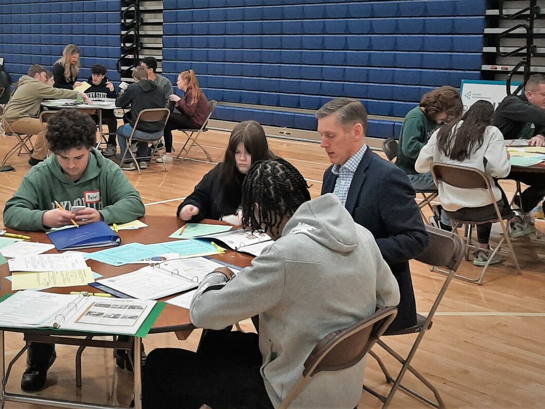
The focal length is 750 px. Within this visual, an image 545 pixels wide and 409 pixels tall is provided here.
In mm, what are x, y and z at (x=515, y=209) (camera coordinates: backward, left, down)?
(-5775, -1793, 38)

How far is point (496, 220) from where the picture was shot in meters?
4.84

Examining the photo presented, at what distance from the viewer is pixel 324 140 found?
2955 mm

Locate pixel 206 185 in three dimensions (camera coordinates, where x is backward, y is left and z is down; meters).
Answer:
(-3.45, 0.30, -0.09)

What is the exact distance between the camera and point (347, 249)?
1.94 m

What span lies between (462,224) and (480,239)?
0.17 m

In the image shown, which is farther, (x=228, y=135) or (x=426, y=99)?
(x=228, y=135)

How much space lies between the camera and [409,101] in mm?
9937

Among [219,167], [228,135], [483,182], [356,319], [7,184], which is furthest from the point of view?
[228,135]

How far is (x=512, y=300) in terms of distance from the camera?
449cm

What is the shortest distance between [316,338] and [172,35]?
449 inches

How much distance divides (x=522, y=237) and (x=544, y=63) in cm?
372

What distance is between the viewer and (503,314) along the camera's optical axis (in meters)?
4.26

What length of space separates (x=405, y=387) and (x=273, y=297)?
1495mm

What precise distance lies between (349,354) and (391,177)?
0.87 meters

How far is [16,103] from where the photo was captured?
873 cm

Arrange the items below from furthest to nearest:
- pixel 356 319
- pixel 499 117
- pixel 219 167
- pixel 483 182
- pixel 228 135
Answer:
pixel 228 135 > pixel 499 117 > pixel 483 182 > pixel 219 167 > pixel 356 319

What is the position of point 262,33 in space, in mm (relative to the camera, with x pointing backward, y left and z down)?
(-11601, 164, -2620)

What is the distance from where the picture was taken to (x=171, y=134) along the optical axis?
955 centimetres

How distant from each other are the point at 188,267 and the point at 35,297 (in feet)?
1.80

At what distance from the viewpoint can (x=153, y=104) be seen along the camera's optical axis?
842 centimetres

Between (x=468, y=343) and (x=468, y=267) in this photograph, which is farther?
(x=468, y=267)

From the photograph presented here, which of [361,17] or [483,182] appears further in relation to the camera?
[361,17]
